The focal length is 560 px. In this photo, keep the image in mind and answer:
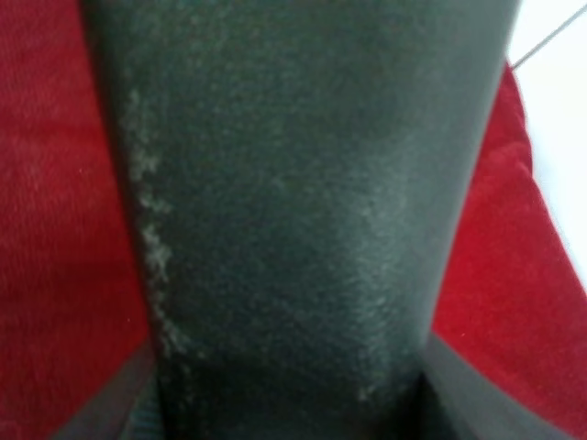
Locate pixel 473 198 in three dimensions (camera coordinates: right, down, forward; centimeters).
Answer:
(8.6, -1.6, 28.0)

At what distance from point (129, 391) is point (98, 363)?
91 millimetres

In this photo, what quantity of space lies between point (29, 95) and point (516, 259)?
22.0cm

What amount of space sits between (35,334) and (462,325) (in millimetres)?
172

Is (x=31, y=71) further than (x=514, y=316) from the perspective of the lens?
No

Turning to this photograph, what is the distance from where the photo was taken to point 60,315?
173mm

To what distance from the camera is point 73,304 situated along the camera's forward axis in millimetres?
175

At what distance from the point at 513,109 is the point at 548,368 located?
13.5 cm

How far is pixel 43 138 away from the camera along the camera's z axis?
18.3 centimetres

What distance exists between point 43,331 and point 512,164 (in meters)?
0.230

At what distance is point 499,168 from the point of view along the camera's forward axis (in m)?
0.288

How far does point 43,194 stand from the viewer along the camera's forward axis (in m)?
0.179

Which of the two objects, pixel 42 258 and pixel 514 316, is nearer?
pixel 42 258

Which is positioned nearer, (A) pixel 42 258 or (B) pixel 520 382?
(A) pixel 42 258

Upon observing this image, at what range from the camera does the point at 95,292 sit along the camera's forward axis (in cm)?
17.9

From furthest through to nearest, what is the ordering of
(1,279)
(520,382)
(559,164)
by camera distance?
(559,164), (520,382), (1,279)

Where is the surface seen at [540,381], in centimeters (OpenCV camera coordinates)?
(10.8, 6.7, 25.5)

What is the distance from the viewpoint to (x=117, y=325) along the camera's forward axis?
0.587 ft

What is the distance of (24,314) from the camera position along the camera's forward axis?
16.9cm

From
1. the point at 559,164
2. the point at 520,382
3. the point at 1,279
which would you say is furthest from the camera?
the point at 559,164

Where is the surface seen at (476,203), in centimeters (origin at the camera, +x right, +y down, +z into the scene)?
(8.7, -1.4, 27.9)

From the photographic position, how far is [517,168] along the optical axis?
291 millimetres

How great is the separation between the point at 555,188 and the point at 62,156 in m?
0.292
